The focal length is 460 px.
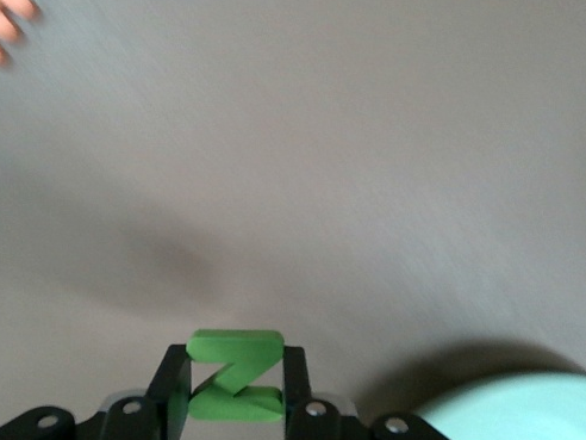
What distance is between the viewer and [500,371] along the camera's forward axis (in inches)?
9.50

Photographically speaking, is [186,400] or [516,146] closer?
[186,400]

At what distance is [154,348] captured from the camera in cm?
21.2

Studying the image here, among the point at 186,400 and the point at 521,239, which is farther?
the point at 521,239

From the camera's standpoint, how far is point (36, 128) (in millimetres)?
191

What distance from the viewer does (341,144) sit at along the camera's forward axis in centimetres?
21.3

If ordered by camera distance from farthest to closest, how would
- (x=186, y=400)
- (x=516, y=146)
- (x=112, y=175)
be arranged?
1. (x=516, y=146)
2. (x=112, y=175)
3. (x=186, y=400)

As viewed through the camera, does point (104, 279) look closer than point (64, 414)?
No

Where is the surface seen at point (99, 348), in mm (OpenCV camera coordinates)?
(-89, 59, 208)

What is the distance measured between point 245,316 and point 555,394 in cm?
15.3

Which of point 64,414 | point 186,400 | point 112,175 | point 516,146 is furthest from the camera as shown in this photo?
point 516,146

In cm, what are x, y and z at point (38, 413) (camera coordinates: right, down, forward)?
(-6.1, 4.7, 10.8)

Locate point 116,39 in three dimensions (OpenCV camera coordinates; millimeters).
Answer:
(-76, -77, 191)

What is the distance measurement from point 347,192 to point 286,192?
1.12 inches

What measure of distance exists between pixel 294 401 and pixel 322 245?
0.330 ft

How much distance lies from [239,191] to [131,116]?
0.189 feet

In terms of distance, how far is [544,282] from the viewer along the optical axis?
239 mm

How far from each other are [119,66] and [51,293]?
106 millimetres

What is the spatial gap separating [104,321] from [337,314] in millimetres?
109

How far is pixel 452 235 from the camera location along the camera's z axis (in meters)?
0.227

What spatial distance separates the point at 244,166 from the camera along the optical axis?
20.7cm

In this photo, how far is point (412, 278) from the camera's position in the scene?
0.745 ft

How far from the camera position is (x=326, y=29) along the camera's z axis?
0.205 metres
